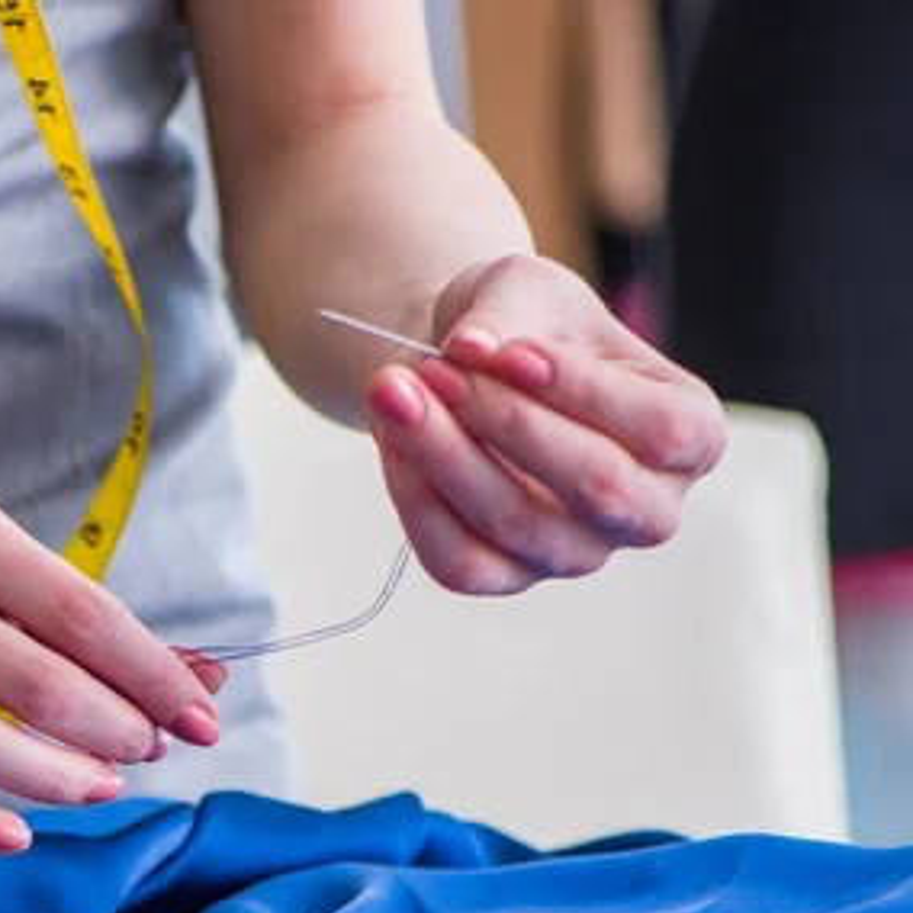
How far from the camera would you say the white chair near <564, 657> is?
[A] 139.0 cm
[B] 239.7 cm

[B]

